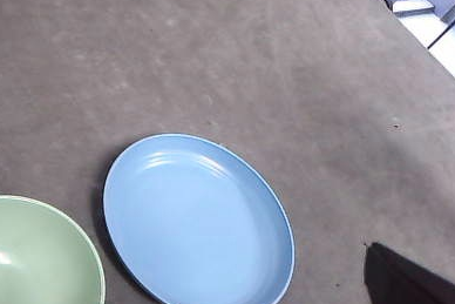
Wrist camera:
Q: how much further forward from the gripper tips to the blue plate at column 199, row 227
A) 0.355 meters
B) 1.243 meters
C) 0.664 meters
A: A) 0.355 meters
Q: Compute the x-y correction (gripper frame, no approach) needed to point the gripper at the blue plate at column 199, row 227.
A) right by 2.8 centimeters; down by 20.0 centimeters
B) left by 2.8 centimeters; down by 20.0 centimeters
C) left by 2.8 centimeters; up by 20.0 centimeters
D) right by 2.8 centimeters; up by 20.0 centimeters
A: A) right by 2.8 centimeters; down by 20.0 centimeters
